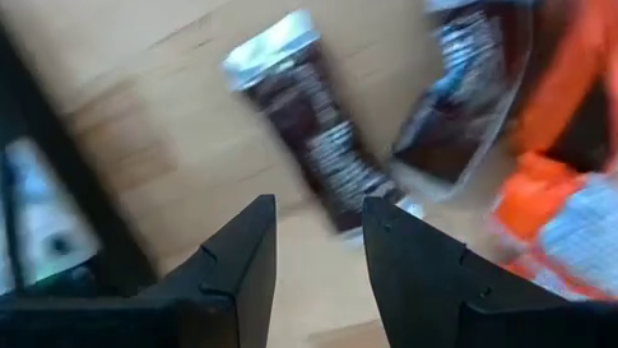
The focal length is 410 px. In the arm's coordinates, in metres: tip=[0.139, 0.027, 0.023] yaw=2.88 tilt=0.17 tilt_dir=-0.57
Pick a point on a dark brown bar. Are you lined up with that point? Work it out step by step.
Dark brown bar: at (312, 144)
Spot straight below the gripper: (328, 176)
Gap right in the image ≈ -0.006 m
Gap up in the image ≈ 0.011 m
Image right, in the arm's axes = (cos(yaw), sin(yaw)) = (cos(2.88), sin(2.88)) = (-0.966, 0.259)
Image up, in the arm's axes = (-sin(yaw), cos(yaw)) = (-0.259, -0.966)
Move = gap right * image right + gap up * image up = -0.006 * (-0.966, 0.259) + 0.011 * (-0.259, -0.966) = (0.003, -0.012) m
New position = tip + move = (0.139, 0.027) + (0.003, -0.012) = (0.142, 0.015) m
Distance to move = sqrt(0.003^2 + (-0.012)^2) = 0.012 m
Lined up (within 0.02 m)? 0.012 < 0.02, so yes
